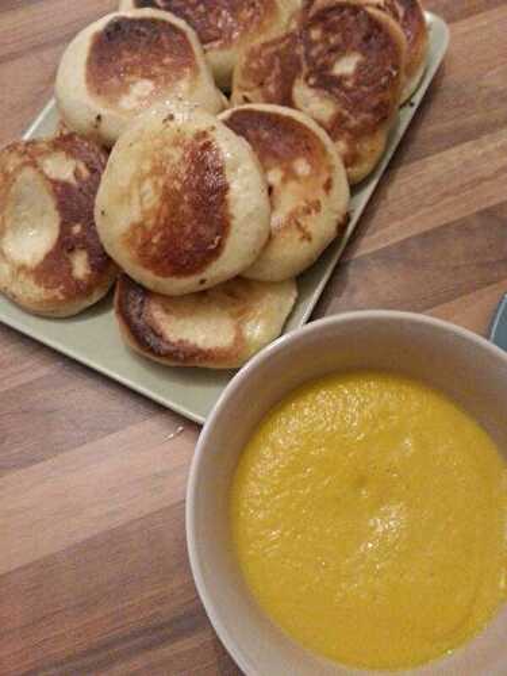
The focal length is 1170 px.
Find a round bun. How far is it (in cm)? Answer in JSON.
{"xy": [183, 202], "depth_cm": 52.1}
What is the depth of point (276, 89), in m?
0.560
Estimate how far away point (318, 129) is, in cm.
53.9
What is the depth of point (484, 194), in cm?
57.1
